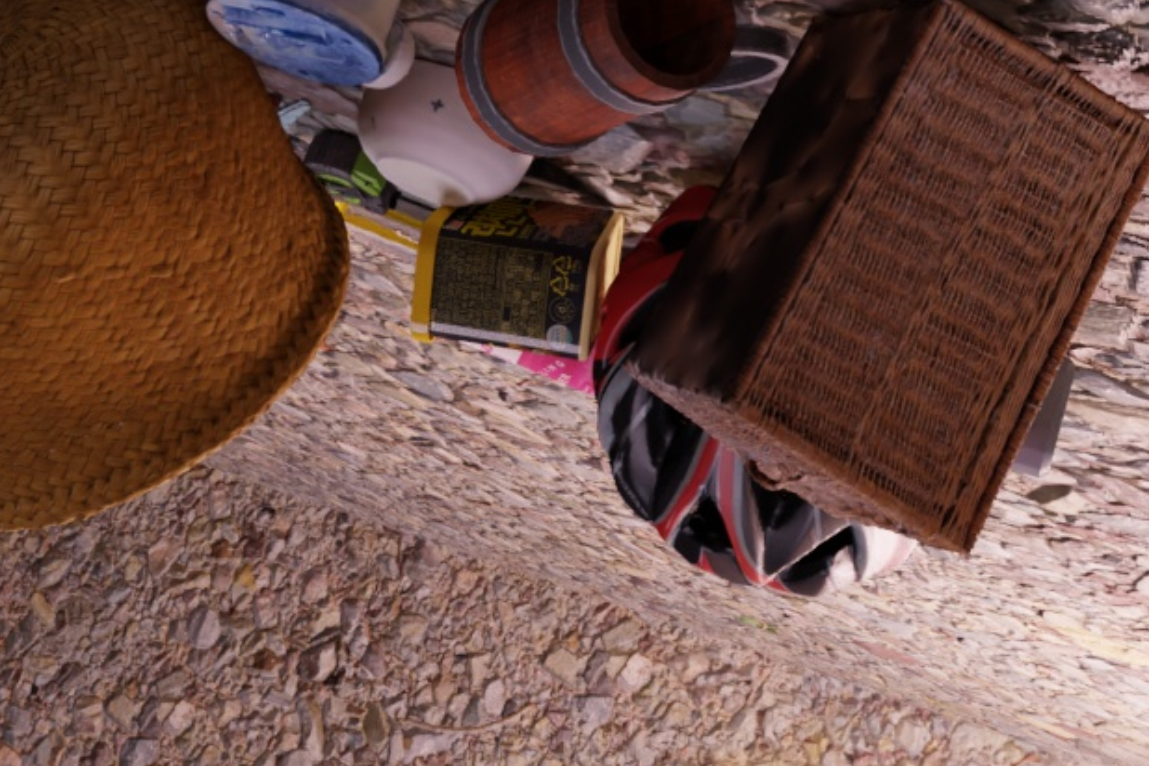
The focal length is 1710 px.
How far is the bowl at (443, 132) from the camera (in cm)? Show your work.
Edges: (387, 88), (488, 201)
Physical span ≈ 8.6 cm
Span in pixels = √((488 − 387)² + (201 − 88)²) = 152 px
Distance = focal length × physical span ÷ span in pixels = 1710 × 8.6 ÷ 152 = 96.8 cm
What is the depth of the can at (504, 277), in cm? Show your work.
Edges: (418, 247), (614, 278)
Physical span ≈ 11.7 cm
Span in pixels = √((614 − 418)² + (278 − 247)²) = 198 px
Distance = focal length × physical span ÷ span in pixels = 1710 × 11.7 ÷ 198 = 101.0 cm
